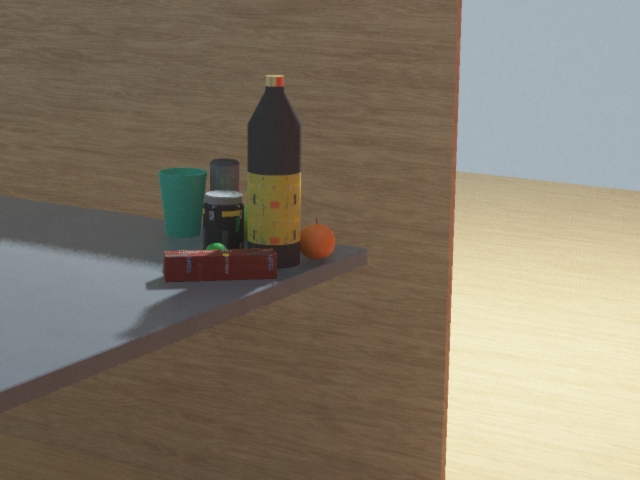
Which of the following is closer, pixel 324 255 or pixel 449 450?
pixel 324 255

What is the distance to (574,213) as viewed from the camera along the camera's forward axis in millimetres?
6214

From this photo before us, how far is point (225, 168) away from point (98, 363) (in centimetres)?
73.4

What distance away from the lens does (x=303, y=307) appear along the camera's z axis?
300.0 centimetres

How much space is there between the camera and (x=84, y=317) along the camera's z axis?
6.815 feet

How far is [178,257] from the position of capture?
7.462ft

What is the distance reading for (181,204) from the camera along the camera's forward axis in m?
2.572

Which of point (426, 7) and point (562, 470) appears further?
point (562, 470)

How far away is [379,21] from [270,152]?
1.864 ft

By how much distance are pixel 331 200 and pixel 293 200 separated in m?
0.557

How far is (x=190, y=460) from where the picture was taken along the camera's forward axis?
10.594 ft

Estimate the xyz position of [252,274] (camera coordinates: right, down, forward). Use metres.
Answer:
(-0.107, 0.055, 2.302)

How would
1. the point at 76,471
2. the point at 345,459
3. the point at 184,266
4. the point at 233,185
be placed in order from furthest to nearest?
the point at 76,471
the point at 345,459
the point at 233,185
the point at 184,266

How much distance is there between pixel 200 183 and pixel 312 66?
17.29 inches

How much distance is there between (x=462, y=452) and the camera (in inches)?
135.01

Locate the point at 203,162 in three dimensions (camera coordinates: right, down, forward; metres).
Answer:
(-0.246, -0.163, 3.062)

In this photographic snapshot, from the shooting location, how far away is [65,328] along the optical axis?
2021 mm
